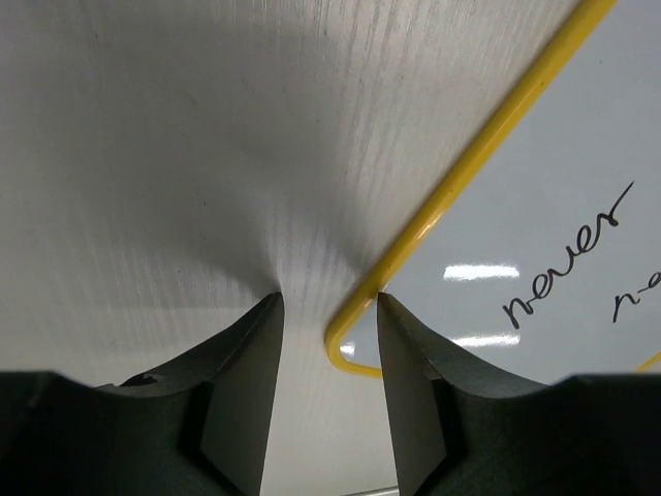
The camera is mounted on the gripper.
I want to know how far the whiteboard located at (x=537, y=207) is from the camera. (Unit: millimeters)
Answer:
147 millimeters
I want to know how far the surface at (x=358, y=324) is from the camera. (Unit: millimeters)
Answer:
168 millimeters
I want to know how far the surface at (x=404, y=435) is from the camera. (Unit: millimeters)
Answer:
99 millimeters
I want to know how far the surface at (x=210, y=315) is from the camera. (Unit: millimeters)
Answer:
152 millimeters
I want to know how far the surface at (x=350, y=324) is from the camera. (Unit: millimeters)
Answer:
164 millimeters
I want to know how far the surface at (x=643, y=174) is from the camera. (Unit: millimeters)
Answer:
146 millimeters
